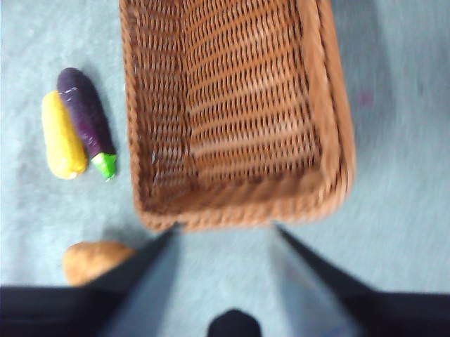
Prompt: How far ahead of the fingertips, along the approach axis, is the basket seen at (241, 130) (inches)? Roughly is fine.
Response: 7

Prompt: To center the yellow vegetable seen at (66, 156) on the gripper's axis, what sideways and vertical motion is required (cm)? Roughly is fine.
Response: left: 21, down: 6

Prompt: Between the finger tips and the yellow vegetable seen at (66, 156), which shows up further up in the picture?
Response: the yellow vegetable seen at (66, 156)

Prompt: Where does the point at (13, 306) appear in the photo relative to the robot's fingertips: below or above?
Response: below

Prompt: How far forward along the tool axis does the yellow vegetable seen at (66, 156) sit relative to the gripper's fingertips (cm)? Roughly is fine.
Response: 28

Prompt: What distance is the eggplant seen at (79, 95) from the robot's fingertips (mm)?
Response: 352

